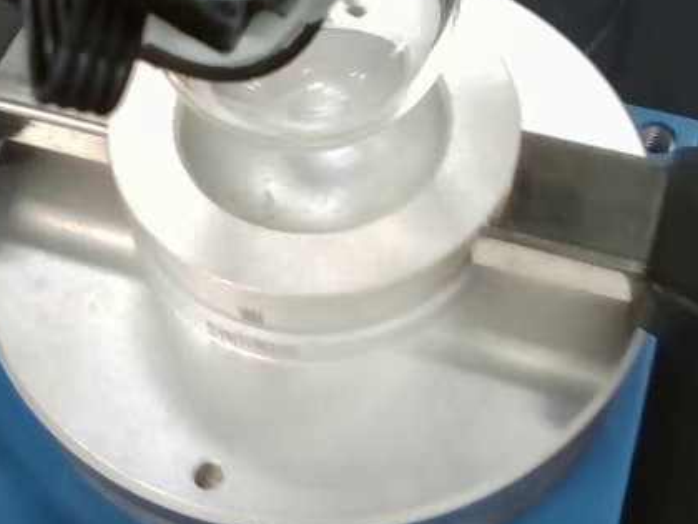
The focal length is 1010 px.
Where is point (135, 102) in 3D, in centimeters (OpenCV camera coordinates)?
(-4.0, -3.0, 19.2)

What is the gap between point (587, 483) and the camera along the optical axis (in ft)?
0.72

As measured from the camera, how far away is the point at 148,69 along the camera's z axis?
0.20 m

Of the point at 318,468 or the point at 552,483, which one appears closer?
the point at 318,468

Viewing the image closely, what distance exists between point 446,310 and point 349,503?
0.136 feet

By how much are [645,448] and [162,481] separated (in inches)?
6.03

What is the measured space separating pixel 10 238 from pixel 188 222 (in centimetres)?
4.9

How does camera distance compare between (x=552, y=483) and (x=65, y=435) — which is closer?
(x=65, y=435)

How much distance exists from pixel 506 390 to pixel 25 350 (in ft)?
0.30

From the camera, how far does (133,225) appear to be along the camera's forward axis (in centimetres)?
18.7

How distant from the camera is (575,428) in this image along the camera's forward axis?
190mm

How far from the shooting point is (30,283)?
20.2 centimetres

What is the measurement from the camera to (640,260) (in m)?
0.18

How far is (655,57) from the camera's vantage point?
1.153 ft

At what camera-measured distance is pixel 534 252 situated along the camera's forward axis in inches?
7.35

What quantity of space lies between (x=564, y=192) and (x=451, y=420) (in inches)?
1.85

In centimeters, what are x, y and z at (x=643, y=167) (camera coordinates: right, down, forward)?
(5.4, -1.7, 19.1)

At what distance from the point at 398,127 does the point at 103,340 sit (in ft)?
0.23

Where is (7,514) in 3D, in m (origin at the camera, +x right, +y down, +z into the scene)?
(-0.072, 0.053, 0.211)

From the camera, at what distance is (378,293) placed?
0.584 ft
